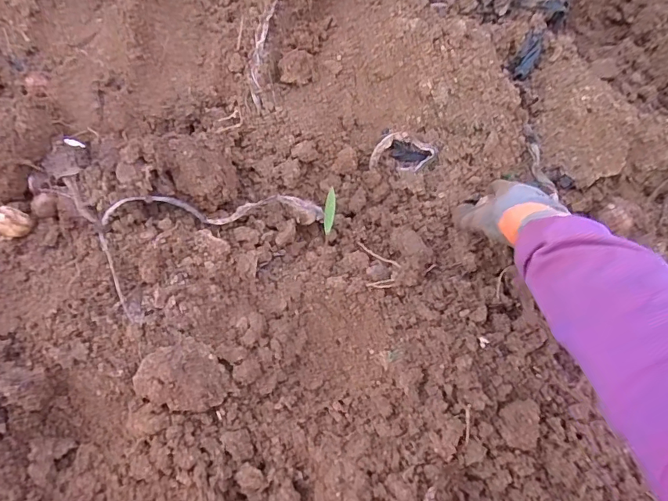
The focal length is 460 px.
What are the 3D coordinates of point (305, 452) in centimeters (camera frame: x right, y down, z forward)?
(-3.1, 21.7, 48.9)

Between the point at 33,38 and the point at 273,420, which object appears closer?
the point at 273,420

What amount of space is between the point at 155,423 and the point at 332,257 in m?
0.274

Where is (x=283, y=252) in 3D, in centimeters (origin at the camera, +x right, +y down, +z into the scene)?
(-6.7, 0.3, 59.6)

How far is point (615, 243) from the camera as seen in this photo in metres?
0.365

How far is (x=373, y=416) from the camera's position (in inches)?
19.01

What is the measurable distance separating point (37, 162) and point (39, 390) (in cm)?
30.8

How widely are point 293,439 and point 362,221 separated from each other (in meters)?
0.280

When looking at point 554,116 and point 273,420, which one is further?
point 554,116

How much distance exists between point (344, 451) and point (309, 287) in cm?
18.5

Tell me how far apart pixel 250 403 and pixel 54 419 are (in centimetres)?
21.3

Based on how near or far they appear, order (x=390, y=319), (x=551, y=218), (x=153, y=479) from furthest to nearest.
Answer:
1. (x=390, y=319)
2. (x=153, y=479)
3. (x=551, y=218)

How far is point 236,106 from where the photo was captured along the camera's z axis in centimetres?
63.0

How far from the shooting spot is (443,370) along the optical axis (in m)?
0.476

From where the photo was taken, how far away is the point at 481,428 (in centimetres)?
46.0

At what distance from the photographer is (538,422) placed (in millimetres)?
457

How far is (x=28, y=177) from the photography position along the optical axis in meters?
0.598

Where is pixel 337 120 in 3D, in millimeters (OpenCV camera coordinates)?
(4, -178, 624)

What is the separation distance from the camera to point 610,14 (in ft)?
2.246

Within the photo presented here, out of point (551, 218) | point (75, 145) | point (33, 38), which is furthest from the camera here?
point (33, 38)

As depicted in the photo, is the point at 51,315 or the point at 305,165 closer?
the point at 51,315

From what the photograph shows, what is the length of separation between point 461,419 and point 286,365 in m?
0.194

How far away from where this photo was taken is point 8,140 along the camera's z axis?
56.3 cm
